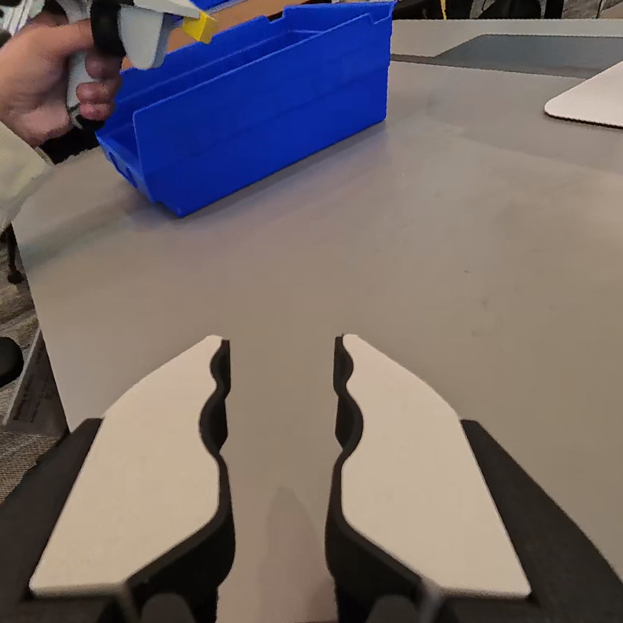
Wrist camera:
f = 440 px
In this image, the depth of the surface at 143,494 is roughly 0.07 m.
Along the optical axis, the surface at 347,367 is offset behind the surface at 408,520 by 0.04 m.
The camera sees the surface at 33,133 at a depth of 0.43 m.
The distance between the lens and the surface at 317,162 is 0.49 m.
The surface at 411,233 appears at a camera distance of 0.35 m.
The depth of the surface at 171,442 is 0.08 m.
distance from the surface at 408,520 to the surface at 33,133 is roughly 0.50 m
